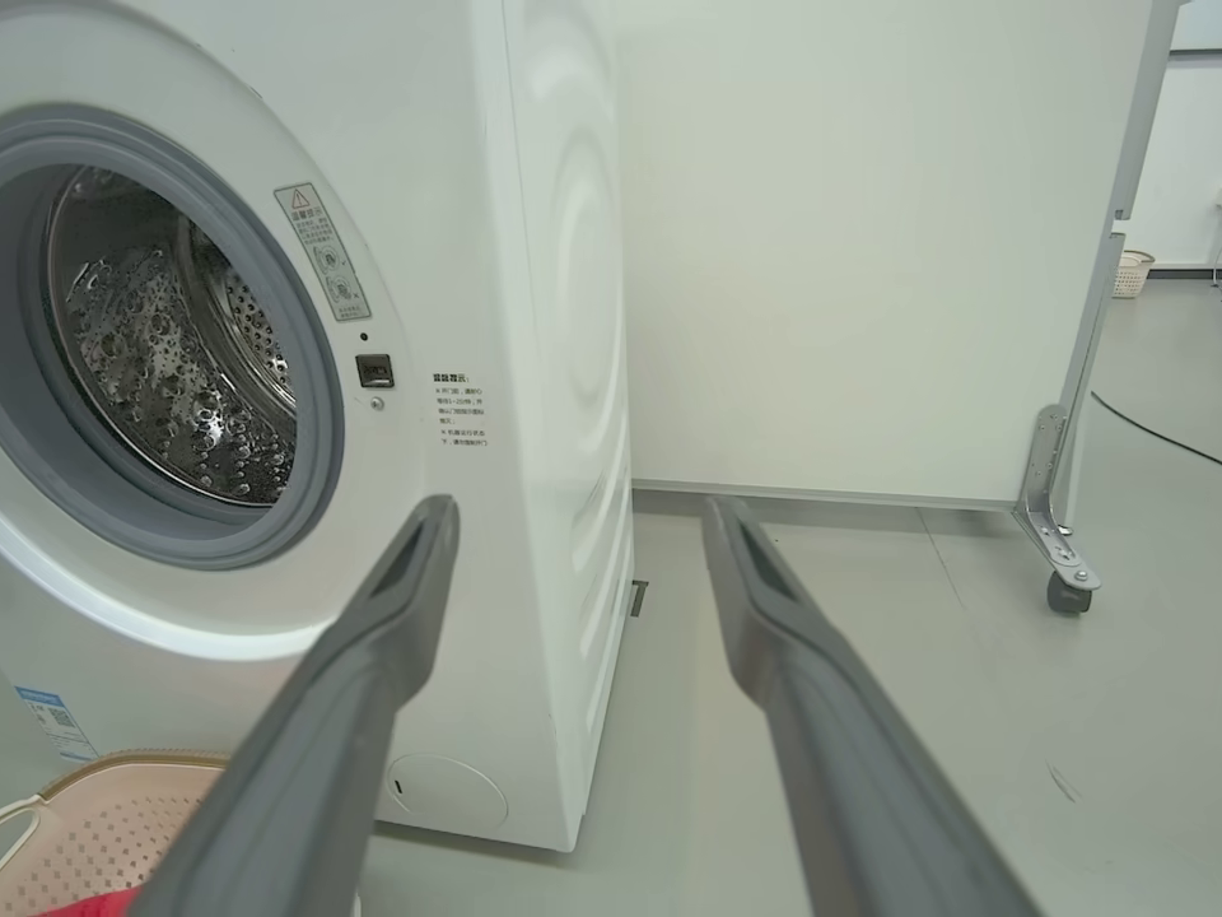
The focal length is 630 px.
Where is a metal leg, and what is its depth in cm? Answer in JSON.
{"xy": [1073, 581], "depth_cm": 77.7}
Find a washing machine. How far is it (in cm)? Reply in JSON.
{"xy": [180, 252], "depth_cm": 74.5}
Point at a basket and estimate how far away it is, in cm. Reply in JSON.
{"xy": [1142, 269], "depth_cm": 220.6}
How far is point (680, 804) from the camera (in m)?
0.616
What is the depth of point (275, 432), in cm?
80.2
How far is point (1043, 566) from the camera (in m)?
0.902
